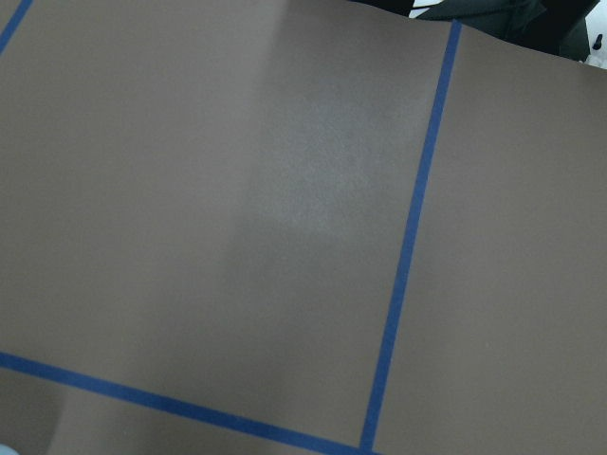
- How far away from the viewer does point (x=445, y=439) sit?
a) 63.3 cm b) 32.8 cm c) 17.0 cm d) 122.2 cm
- b
- Does the camera see point (x=129, y=361) from a shorter distance than point (x=401, y=17)?
a) No b) Yes
- b
- What's the distance from my viewpoint to point (x=291, y=162)?
a) 3.9 cm b) 17.9 cm c) 38.4 cm d) 8.3 cm
- c
- Give me the depth of point (x=85, y=126).
a) 10.8 cm b) 71.3 cm c) 20.2 cm d) 38.0 cm
- d
- What distance separates point (x=437, y=281) from the camera?
a) 19.3 cm b) 36.3 cm
- b
- Need depth of point (x=216, y=104) from the camera.
a) 39.5 cm b) 17.0 cm c) 25.9 cm d) 11.2 cm
- a
